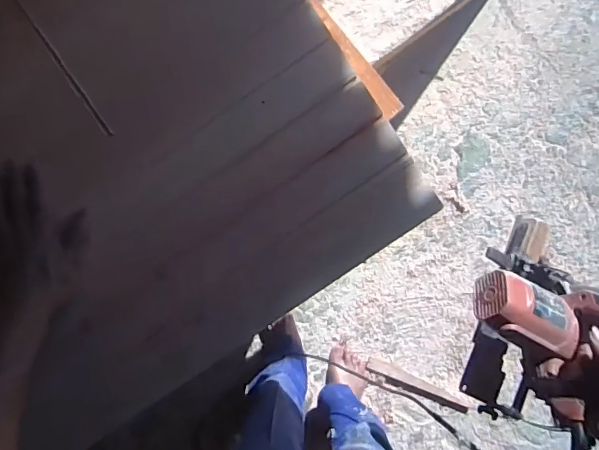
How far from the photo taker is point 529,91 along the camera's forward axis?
126.8 centimetres

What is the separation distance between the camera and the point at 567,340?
0.635 metres

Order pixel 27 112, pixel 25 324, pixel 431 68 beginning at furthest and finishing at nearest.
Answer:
pixel 431 68
pixel 27 112
pixel 25 324

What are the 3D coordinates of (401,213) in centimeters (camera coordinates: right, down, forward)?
(12.1, -1.4, 56.9)

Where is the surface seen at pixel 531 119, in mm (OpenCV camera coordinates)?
(616, -282, 1276)

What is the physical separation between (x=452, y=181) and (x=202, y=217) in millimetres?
886

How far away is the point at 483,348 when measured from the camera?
2.492 feet

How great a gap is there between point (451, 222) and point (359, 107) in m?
0.821

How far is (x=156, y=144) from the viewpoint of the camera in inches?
21.99

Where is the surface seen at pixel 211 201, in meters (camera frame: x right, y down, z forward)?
(-0.106, -0.028, 0.576)

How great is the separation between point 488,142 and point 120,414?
43.50 inches

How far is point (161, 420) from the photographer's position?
133.4cm

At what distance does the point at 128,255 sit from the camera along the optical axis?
56.9cm

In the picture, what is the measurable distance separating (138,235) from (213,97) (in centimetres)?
18.4

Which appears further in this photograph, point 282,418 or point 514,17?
point 514,17

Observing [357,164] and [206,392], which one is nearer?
[357,164]

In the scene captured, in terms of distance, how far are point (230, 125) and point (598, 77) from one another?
1147mm

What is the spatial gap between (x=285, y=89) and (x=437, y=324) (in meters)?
0.946

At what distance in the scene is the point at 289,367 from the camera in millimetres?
1007

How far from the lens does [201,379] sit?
1320 millimetres

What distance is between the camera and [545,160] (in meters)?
1.276

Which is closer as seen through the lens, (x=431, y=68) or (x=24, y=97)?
(x=24, y=97)

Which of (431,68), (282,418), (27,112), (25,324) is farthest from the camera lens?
(431,68)
